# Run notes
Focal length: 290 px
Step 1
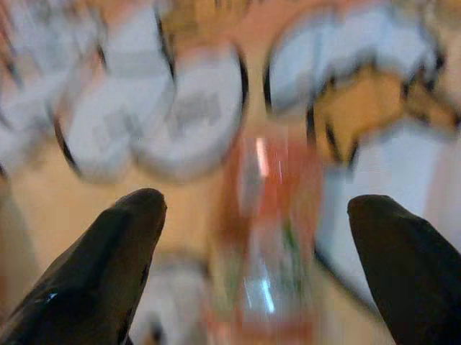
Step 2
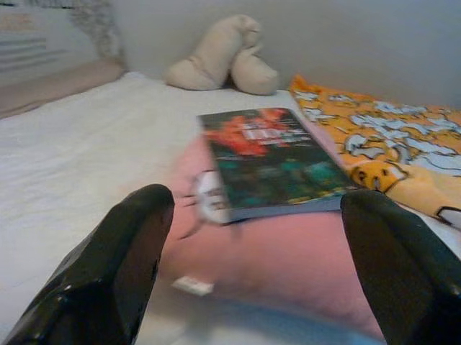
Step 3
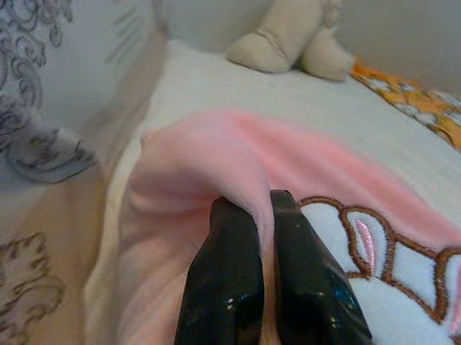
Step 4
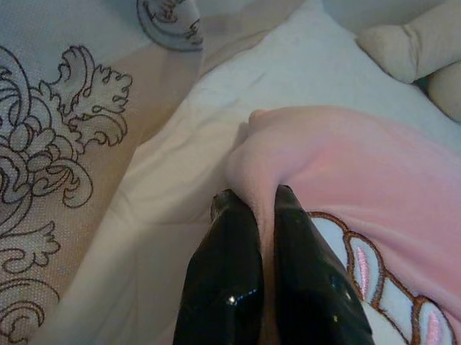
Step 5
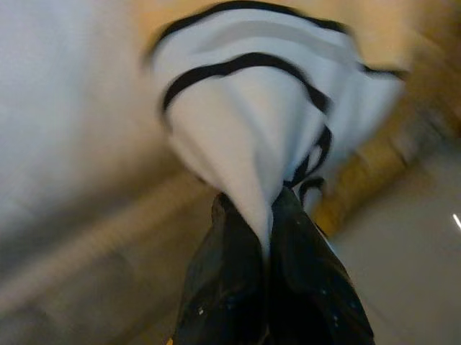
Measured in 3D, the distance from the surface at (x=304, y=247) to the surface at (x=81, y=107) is 16cm.
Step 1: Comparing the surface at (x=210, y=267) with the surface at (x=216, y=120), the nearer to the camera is the surface at (x=210, y=267).
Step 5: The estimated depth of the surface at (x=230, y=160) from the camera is 7cm.
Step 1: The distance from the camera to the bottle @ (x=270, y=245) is 14cm.
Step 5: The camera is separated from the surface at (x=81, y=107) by 17cm.
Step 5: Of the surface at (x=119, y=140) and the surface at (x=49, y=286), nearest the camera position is the surface at (x=119, y=140).
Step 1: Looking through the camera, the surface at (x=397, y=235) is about 7cm away.
